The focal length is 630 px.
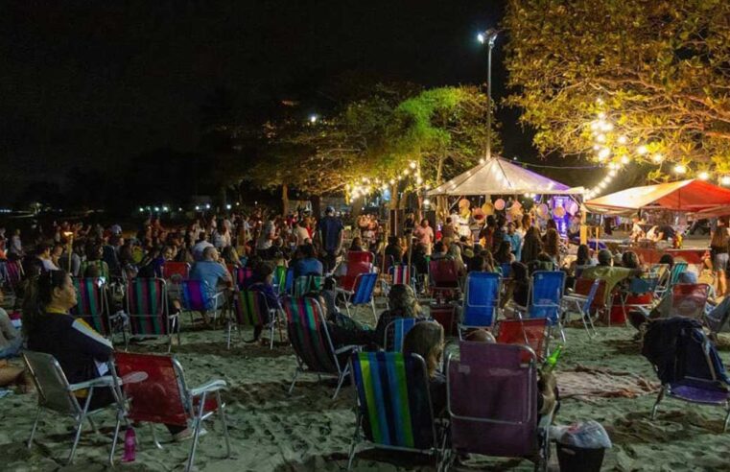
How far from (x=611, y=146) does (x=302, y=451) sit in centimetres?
908

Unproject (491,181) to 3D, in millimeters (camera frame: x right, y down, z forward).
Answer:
(3061, -1310, 15164)

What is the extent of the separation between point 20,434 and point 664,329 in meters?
5.02

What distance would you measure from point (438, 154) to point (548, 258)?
51.6 feet

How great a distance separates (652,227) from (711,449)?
13.3 metres

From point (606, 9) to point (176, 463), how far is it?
370 inches

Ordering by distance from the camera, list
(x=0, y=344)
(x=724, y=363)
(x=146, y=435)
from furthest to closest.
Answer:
(x=724, y=363)
(x=0, y=344)
(x=146, y=435)

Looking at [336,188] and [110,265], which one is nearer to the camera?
[110,265]

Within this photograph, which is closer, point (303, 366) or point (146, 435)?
point (146, 435)

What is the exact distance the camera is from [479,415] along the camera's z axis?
367 cm

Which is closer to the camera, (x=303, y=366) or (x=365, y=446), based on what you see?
(x=365, y=446)

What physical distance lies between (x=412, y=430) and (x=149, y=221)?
14123 mm

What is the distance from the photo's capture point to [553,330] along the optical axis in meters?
8.60

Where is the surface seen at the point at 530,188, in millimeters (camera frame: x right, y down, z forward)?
(3915, -1120, 14797)

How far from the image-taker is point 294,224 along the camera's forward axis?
66.2ft

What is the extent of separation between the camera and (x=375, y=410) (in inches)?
154

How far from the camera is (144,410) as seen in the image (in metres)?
4.08

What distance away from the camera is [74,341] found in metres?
4.30

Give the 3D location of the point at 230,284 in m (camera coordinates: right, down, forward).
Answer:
(-1.89, 0.68, 8.83)

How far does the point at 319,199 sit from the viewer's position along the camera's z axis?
43781 mm

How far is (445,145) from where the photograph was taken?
2456 centimetres

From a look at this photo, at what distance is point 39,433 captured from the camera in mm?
4770

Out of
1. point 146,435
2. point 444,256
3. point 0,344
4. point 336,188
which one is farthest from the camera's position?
point 336,188
